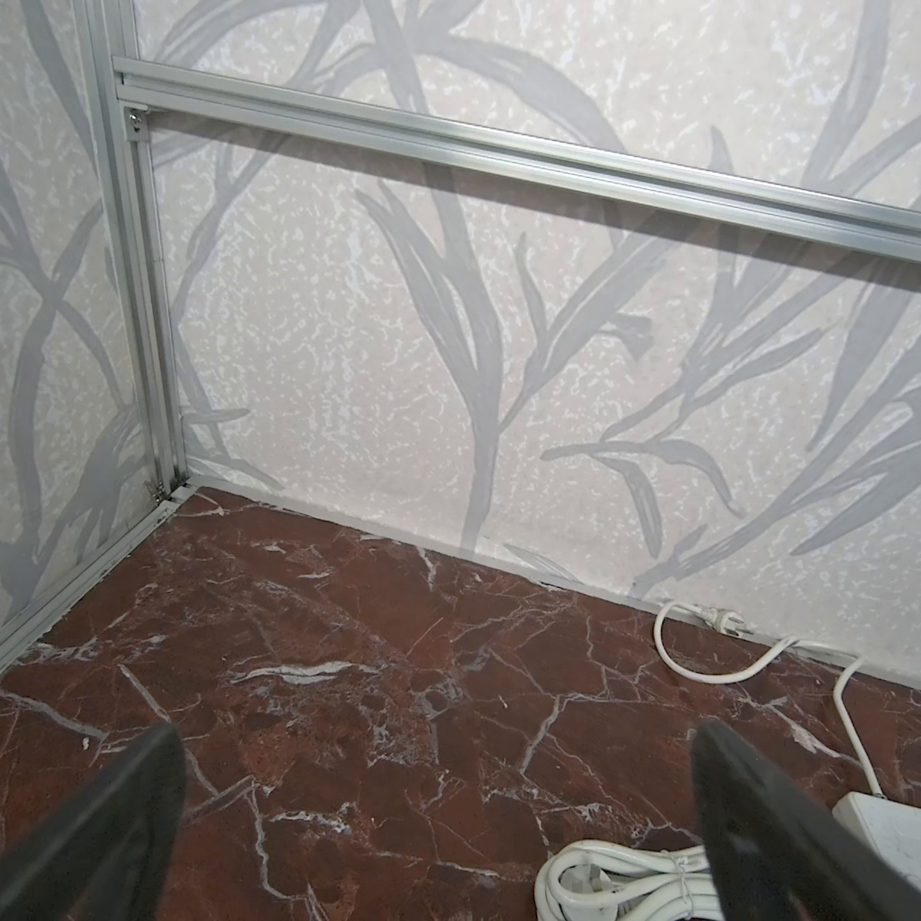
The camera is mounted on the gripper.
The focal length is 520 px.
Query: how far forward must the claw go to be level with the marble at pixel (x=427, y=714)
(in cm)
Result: 23.8 cm
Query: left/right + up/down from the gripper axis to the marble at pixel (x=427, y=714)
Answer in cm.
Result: Left 0.5 cm / down 28.9 cm
